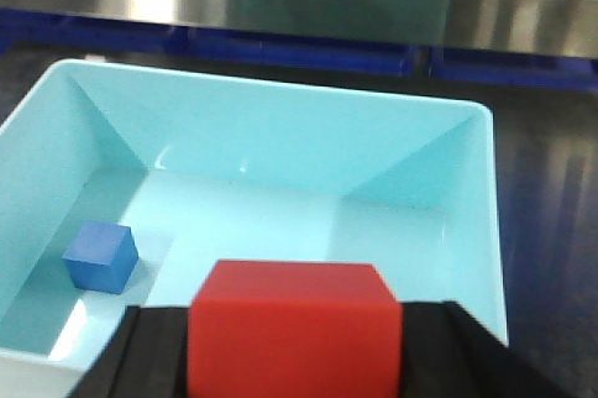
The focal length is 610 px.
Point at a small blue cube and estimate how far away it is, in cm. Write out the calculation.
Pixel: (99, 256)
Endpoints: (65, 252), (137, 262)
Apparent size = sqrt((137 - 65)^2 + (262 - 252)^2) = 73 px
True size ≈ 5.0 cm
Distance = focal length * true size / apparent size = 610 * 5.0 / 73 = 41.8 cm
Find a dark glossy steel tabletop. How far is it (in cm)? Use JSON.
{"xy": [587, 273], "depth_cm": 44.3}
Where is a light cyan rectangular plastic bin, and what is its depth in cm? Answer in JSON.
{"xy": [266, 131], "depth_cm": 46.2}
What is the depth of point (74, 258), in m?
0.402
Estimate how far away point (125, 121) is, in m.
0.482
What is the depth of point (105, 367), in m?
0.091
